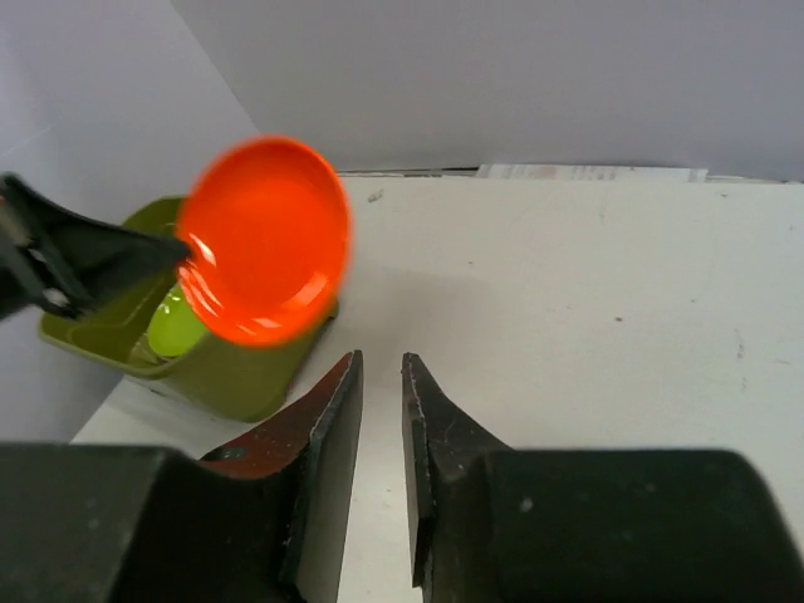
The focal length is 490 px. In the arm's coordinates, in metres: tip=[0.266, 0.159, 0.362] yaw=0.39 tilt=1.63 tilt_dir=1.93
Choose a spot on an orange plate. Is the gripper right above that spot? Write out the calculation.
Orange plate: pixel (266, 240)
Where the gripper would land: below the picture
Gap right in the picture ≈ -0.130 m
Gap up in the picture ≈ 0.192 m
Picture right, in the arm's axes = (cos(yaw), sin(yaw)) = (cos(0.39), sin(0.39)) = (0.925, 0.380)
Picture up, in the arm's axes = (-sin(yaw), cos(yaw)) = (-0.380, 0.925)
Move = gap right · picture right + gap up · picture up = -0.130 · (0.925, 0.380) + 0.192 · (-0.380, 0.925) = (-0.193, 0.128) m
Target = tip + move = (0.266, 0.159) + (-0.193, 0.128) = (0.073, 0.287) m
Length of the move = √((-0.193)² + 0.128²) = 0.232 m
Lined up (within 0.02 m)? 0.232 ≥ 0.02, so no
